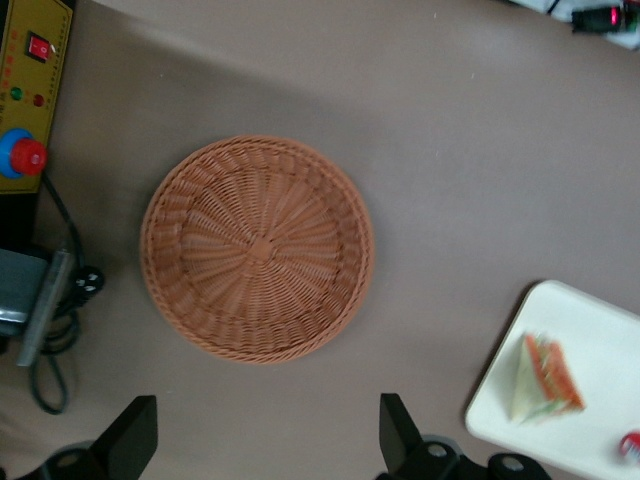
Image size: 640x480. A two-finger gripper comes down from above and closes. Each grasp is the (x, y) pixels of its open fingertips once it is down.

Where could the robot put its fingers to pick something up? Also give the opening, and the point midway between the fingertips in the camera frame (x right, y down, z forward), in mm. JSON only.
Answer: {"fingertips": [[545, 419], [577, 379]], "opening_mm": 68, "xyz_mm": [319, 206, 514]}

